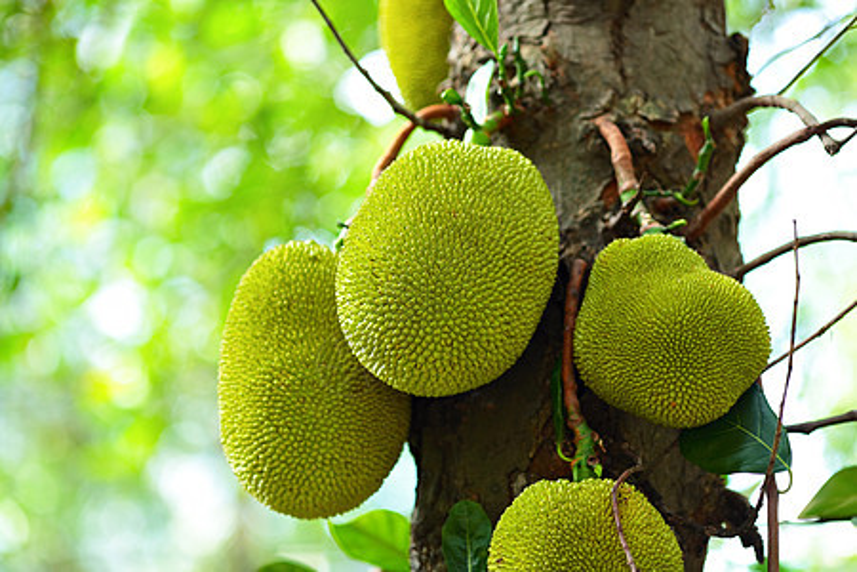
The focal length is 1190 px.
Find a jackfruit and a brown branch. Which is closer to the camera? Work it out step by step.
Jackfruit: at (301, 391), depth ≈ 167.2 cm
Brown branch: at (779, 416), depth ≈ 142.1 cm
Depths: 142.1 < 167.2
Closer to the camera: brown branch
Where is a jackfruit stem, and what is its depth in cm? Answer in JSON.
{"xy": [570, 382], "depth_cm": 158.0}
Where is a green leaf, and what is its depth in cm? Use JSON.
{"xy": [737, 439], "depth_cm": 154.9}
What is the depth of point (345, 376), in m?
1.689
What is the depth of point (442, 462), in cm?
171.4
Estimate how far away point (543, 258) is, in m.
1.576
